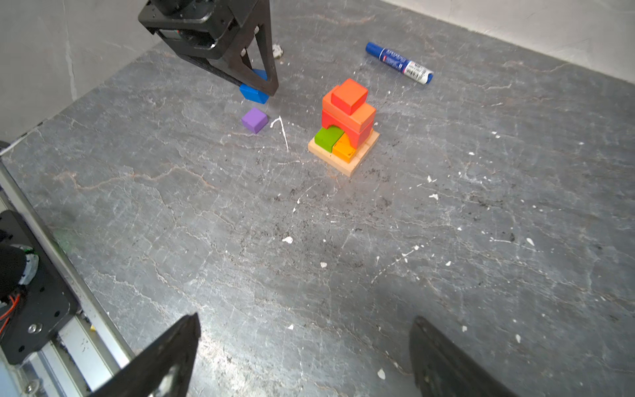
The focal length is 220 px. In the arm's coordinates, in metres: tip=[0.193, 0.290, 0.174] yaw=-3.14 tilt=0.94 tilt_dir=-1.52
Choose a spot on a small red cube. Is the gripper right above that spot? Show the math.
Small red cube: pixel (349, 96)
Going straight down, the gripper lands at: (311, 322)
Offset right in the picture ≈ 0.050 m
Offset up in the picture ≈ 0.214 m
Picture right, in the arm's axes = (cos(yaw), sin(yaw)) = (cos(-3.14), sin(-3.14)) = (-1.000, -0.002)
Picture up, in the arm's axes = (-sin(yaw), cos(yaw)) = (0.002, -1.000)
Move = offset right * picture right + offset up * picture up = 0.050 * (-1.000, -0.002) + 0.214 * (0.002, -1.000) = (-0.050, -0.214) m
Goal = tip + move = (0.193, 0.290) + (-0.050, -0.214) = (0.143, 0.076) m
Distance to move = sqrt((-0.050)^2 + (-0.214)^2) = 0.220 m
Lined up (within 0.02 m)? 0.220 >= 0.02, so no
